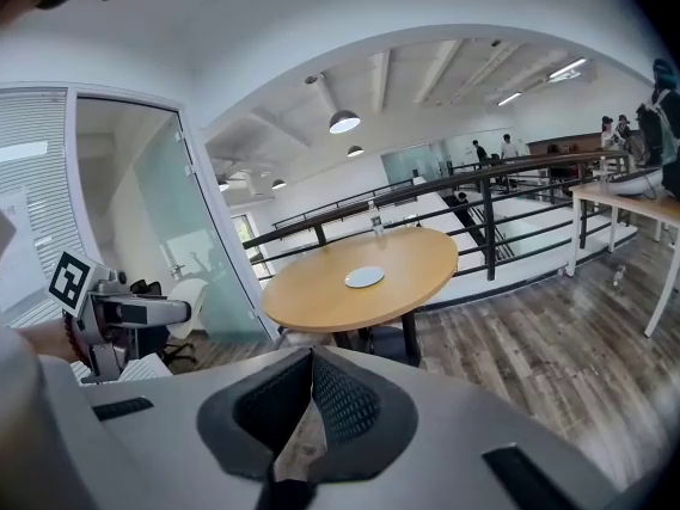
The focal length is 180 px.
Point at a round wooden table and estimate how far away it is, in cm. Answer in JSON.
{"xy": [399, 266], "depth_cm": 67.0}
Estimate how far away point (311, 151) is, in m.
6.107
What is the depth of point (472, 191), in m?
4.645
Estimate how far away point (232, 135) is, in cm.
376.2
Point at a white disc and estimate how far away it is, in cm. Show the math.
Pixel: (362, 276)
Endpoints: (345, 277), (383, 277)
Apparent size = 383 - 345 = 38 px
Physical size ~ 14.8 cm
Distance = focal length * physical size / apparent size = 180 * 14.8 / 38 = 70.1 cm
